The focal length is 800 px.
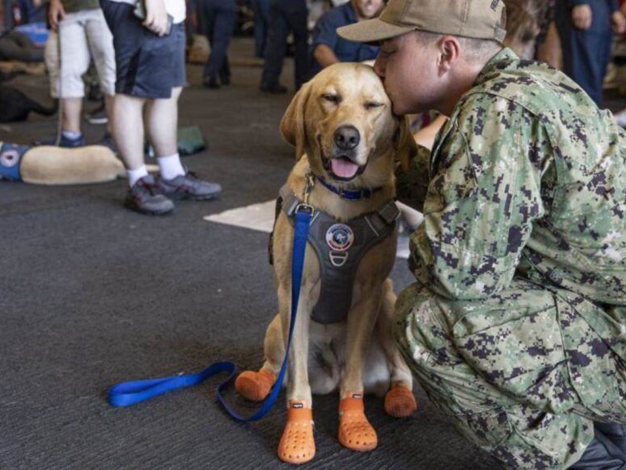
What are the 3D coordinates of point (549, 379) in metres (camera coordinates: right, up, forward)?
(0.47, -0.29, 1.58)

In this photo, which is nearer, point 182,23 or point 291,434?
point 291,434

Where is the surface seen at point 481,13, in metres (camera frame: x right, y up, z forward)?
(0.34, 0.45, 1.62)

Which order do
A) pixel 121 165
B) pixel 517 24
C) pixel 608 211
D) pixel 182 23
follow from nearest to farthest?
pixel 608 211 → pixel 517 24 → pixel 182 23 → pixel 121 165

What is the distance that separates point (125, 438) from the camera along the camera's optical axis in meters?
1.93

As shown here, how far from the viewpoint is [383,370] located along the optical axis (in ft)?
7.05

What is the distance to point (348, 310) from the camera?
201 centimetres

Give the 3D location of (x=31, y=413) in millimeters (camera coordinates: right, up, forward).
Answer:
(-703, -445, 2037)

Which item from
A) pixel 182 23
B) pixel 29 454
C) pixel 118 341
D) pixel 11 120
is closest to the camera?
pixel 29 454

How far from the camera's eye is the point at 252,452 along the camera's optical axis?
189 centimetres

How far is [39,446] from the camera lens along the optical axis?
1880 millimetres

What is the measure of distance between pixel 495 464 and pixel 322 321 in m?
0.54

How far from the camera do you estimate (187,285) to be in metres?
2.99

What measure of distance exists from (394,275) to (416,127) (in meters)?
1.04

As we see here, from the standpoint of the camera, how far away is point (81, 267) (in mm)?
3165

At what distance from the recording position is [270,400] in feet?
6.28

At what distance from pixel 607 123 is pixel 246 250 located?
2014 millimetres

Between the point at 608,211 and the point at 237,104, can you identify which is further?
the point at 237,104

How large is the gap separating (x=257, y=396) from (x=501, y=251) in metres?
0.88

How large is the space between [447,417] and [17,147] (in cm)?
364

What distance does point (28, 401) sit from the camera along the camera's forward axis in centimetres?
209

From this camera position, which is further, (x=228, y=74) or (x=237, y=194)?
(x=228, y=74)

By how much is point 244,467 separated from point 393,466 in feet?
1.12
